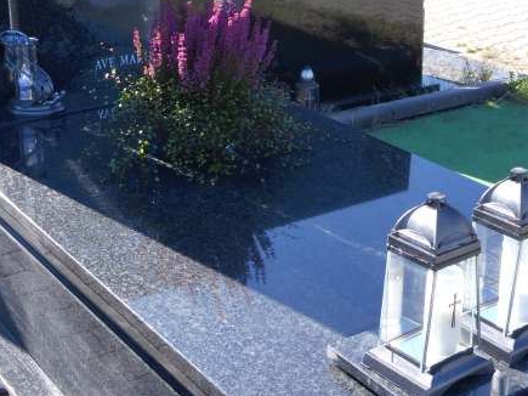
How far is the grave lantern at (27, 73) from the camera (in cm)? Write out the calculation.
Opposite edges: (19, 30), (33, 117)
True span ≈ 27.7 cm
Span in the image = √((33 - 19)² + (117 - 30)²) = 88 px
Focal length ≈ 1010 px
Distance = focal length · true span / span in the image = 1010 · 27.7 / 88 = 317.9 cm
